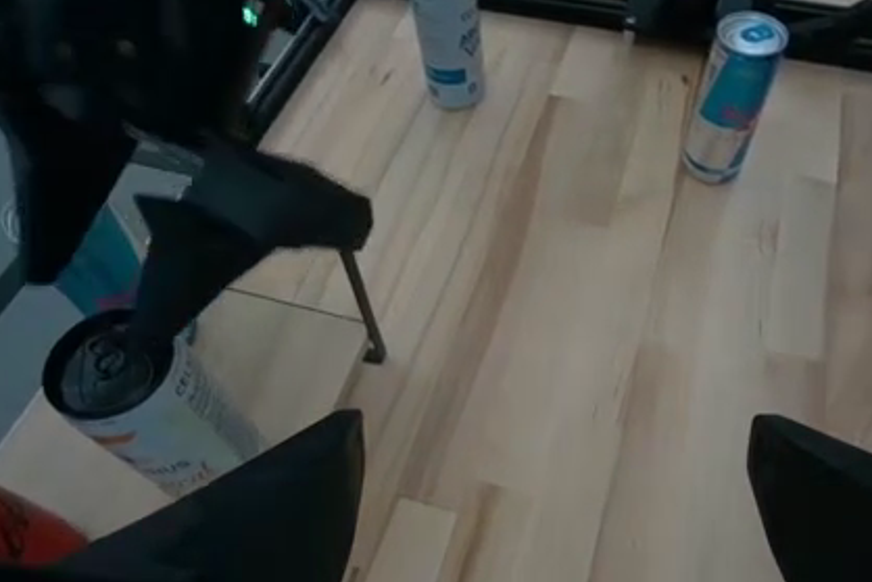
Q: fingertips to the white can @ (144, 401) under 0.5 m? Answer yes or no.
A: yes
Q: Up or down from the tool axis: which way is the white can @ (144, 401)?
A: down
